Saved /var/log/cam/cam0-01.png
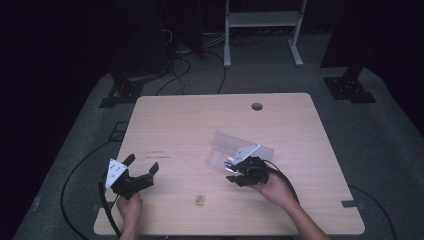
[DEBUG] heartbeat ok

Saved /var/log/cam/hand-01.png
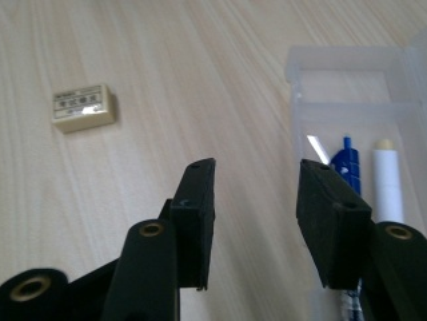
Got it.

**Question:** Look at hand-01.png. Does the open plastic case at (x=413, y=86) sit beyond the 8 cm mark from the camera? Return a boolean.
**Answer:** True

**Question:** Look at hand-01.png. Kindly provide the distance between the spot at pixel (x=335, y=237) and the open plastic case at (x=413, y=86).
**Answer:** 14.3 cm

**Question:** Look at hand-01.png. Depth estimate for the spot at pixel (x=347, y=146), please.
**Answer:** 15.9 cm

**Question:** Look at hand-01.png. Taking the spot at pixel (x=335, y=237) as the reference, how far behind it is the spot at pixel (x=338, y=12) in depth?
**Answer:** 14.3 cm

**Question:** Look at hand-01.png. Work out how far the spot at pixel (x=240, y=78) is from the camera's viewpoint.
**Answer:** 19.1 cm

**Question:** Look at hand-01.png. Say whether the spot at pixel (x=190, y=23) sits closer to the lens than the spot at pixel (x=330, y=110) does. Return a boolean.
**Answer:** False

